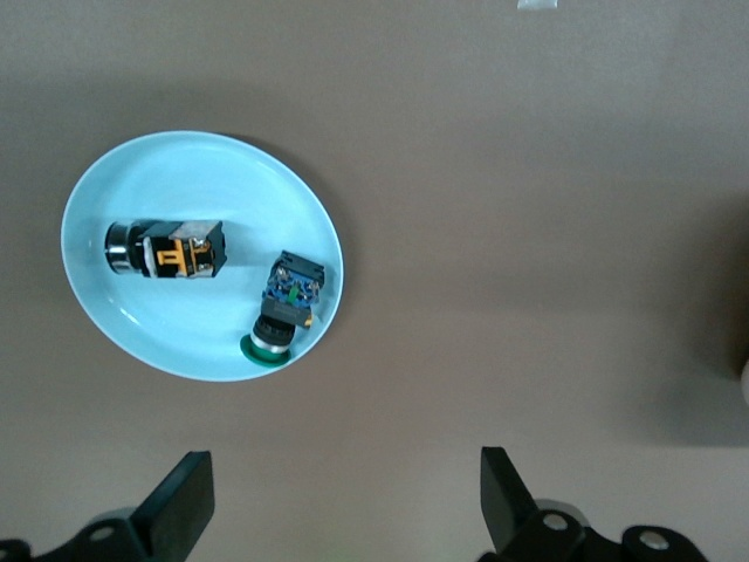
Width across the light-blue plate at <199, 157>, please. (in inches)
7.3 in

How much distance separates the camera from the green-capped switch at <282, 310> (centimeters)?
31.2 cm

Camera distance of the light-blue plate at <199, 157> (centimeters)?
29.1 cm

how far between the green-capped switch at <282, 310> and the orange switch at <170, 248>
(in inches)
3.2 in

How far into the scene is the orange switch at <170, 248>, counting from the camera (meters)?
0.282 m

